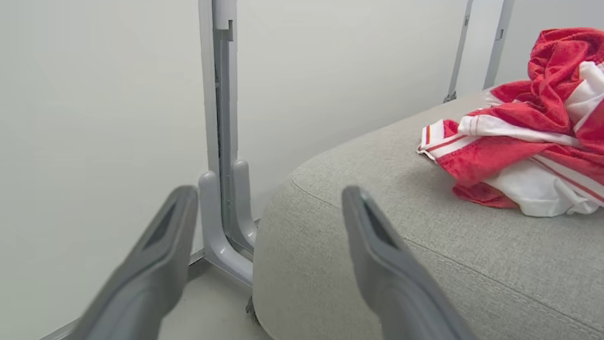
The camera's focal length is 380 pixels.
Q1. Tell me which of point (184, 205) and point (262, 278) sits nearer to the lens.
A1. point (184, 205)

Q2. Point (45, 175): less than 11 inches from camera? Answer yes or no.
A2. No.

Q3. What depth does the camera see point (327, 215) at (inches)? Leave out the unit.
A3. 16.5

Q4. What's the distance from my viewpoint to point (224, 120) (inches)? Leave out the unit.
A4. 27.1

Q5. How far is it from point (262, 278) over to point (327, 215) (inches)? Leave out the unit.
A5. 6.0

